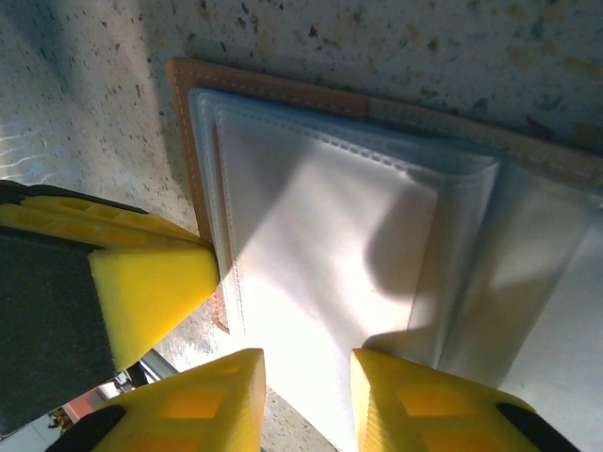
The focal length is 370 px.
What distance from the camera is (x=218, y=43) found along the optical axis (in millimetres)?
89

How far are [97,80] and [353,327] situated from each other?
0.128 meters

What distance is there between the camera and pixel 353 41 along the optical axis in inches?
2.64

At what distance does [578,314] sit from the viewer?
0.199 feet

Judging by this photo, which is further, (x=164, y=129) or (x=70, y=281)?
(x=164, y=129)

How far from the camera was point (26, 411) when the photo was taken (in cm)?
9.6

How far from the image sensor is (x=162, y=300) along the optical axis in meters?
0.106

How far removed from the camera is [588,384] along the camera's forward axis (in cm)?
6.5

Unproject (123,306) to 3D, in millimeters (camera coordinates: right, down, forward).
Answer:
(-47, 20, 97)

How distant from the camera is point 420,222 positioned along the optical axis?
6.6cm

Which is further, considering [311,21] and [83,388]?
[83,388]

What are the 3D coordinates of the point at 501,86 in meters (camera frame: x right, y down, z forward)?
(0.030, -0.022, 0.055)

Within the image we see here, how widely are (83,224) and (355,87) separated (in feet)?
0.280

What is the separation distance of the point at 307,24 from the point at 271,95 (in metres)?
0.016

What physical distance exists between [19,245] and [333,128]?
0.078 m

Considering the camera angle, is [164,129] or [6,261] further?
[164,129]

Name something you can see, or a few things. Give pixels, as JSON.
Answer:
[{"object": "pale clear pockets", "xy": [330, 245]}]

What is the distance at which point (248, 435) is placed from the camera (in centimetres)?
7.1
